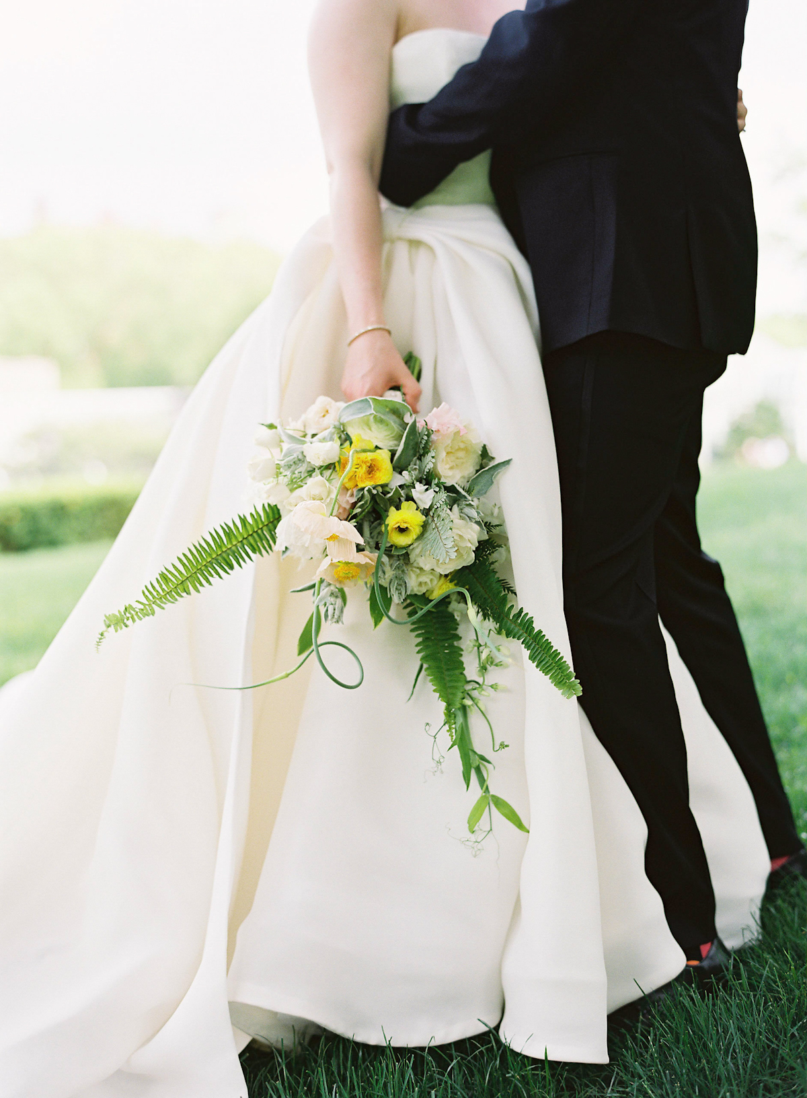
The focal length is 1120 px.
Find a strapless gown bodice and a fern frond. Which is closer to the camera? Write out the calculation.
Strapless gown bodice: at (422, 85), depth ≈ 146.7 cm
Fern frond: at (201, 565), depth ≈ 131.0 cm
Compare the depths: 131.0 < 146.7
Closer: fern frond
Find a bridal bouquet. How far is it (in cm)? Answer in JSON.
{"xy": [385, 547], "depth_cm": 128.3}
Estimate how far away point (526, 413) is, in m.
1.376
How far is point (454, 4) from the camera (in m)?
1.497
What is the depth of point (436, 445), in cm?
130.0
